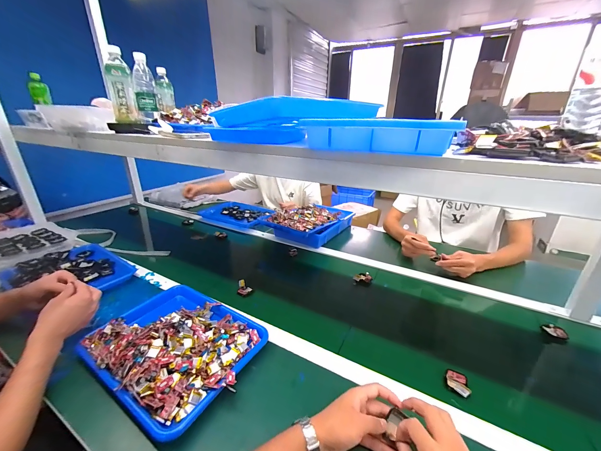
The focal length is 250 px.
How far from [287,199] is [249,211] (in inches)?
9.01

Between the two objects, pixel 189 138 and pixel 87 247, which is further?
pixel 87 247

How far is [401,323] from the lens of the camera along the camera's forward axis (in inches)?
46.55

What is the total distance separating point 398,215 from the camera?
1116 millimetres

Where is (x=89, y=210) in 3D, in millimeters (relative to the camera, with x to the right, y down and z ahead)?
(-1341, -96, 1605)

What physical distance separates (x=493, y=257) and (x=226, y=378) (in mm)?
835

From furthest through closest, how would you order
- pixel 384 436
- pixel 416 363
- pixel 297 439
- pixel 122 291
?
1. pixel 122 291
2. pixel 416 363
3. pixel 384 436
4. pixel 297 439

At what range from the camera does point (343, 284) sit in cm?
123.7

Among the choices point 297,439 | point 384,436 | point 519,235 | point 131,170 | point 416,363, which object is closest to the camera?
point 297,439

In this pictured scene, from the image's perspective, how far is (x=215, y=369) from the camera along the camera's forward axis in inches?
18.16

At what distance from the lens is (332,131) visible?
363 millimetres

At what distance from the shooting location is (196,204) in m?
1.387

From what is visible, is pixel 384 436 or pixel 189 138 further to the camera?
pixel 189 138

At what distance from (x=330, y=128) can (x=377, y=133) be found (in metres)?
0.065

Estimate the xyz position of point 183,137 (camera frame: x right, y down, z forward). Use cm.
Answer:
(-25.2, -19.0, 54.4)

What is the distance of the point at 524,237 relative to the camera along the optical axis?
0.870 metres

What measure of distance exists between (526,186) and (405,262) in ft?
2.135

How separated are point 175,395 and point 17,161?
119.5 cm

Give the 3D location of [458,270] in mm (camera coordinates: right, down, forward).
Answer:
(480, 138, 766)

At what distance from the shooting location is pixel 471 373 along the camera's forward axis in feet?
3.324

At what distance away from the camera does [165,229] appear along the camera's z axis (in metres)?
1.550

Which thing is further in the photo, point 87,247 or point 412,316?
point 412,316

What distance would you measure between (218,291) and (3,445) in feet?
1.923
